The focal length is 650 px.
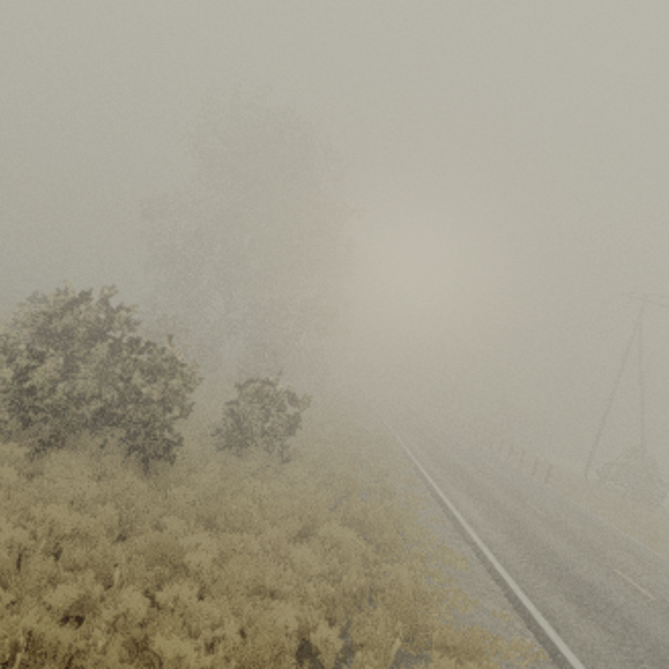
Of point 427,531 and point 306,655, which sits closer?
point 306,655

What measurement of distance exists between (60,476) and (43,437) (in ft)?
5.89

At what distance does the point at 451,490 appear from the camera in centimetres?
2243

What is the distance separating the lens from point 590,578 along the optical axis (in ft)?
50.5

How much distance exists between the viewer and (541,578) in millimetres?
14282

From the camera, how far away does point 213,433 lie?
18698mm

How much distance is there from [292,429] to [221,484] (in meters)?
4.95

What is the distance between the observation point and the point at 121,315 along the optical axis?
621 inches

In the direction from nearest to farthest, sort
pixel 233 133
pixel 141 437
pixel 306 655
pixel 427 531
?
pixel 306 655, pixel 141 437, pixel 427 531, pixel 233 133

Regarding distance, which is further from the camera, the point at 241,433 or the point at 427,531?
the point at 241,433

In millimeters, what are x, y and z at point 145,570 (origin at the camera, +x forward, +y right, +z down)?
(8627, -2569, 3180)

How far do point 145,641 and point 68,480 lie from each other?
4.47 metres

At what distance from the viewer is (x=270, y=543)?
10.8 metres

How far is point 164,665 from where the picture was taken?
6.37 metres

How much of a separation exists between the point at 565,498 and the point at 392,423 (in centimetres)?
1429

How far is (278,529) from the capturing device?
12.1m

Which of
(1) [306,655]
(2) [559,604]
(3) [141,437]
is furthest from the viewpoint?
(3) [141,437]

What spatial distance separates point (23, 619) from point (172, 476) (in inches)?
270

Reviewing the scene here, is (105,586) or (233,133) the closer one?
(105,586)
